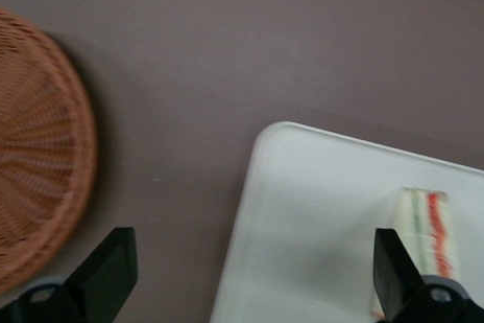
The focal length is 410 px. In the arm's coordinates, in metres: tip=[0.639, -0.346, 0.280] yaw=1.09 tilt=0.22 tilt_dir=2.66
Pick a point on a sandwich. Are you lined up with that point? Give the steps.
Sandwich: pixel (427, 234)
Spot straight below the gripper: (276, 167)
Offset right in the picture: about 0.118 m
Offset up in the picture: about -0.040 m
Picture right, in the arm's axes = (cos(yaw), sin(yaw)) = (cos(1.09), sin(1.09)) = (0.462, 0.887)
Picture up, in the arm's axes = (-sin(yaw), cos(yaw)) = (-0.887, 0.462)
Move = offset right * picture right + offset up * picture up = 0.118 * (0.462, 0.887) + (-0.040) * (-0.887, 0.462) = (0.090, 0.086) m
Target = tip + move = (0.639, -0.346) + (0.090, 0.086) = (0.729, -0.260) m
Distance to move = sqrt(0.090^2 + 0.086^2) = 0.124 m
Lined up (within 0.02 m)? 0.124 >= 0.02, so no
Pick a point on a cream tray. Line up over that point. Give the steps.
Cream tray: pixel (307, 213)
Spot straight below the gripper: (276, 167)
Offset right in the picture: about 0.033 m
Offset up in the picture: about -0.050 m
Picture right, in the arm's axes = (cos(yaw), sin(yaw)) = (cos(1.09), sin(1.09)) = (0.462, 0.887)
Picture up, in the arm's axes = (-sin(yaw), cos(yaw)) = (-0.887, 0.462)
Move = offset right * picture right + offset up * picture up = 0.033 * (0.462, 0.887) + (-0.050) * (-0.887, 0.462) = (0.060, 0.006) m
Target = tip + move = (0.639, -0.346) + (0.060, 0.006) = (0.699, -0.340) m
Distance to move = sqrt(0.060^2 + 0.006^2) = 0.060 m
Already lined up (within 0.02 m)? 0.060 >= 0.02, so no
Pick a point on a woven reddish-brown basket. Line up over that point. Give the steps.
Woven reddish-brown basket: pixel (4, 160)
Spot straight below the gripper: (276, 167)
Offset right in the picture: about -0.288 m
Offset up in the picture: about 0.010 m
Picture right, in the arm's axes = (cos(yaw), sin(yaw)) = (cos(1.09), sin(1.09)) = (0.462, 0.887)
Picture up, in the arm's axes = (-sin(yaw), cos(yaw)) = (-0.887, 0.462)
Move = offset right * picture right + offset up * picture up = -0.288 * (0.462, 0.887) + 0.010 * (-0.887, 0.462) = (-0.142, -0.251) m
Target = tip + move = (0.639, -0.346) + (-0.142, -0.251) = (0.497, -0.597) m
Distance to move = sqrt((-0.142)^2 + (-0.251)^2) = 0.288 m
Already lined up (within 0.02 m)? 0.288 >= 0.02, so no
